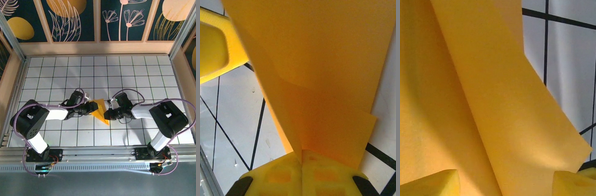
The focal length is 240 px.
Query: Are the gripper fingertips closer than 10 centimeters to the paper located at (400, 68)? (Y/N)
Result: Y.
